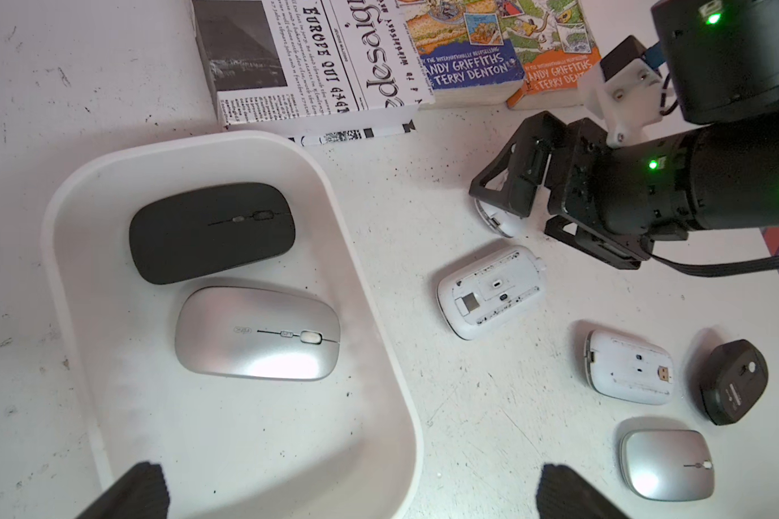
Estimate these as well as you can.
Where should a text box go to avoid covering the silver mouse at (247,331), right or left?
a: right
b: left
a
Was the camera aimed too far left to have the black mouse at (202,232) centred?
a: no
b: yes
a
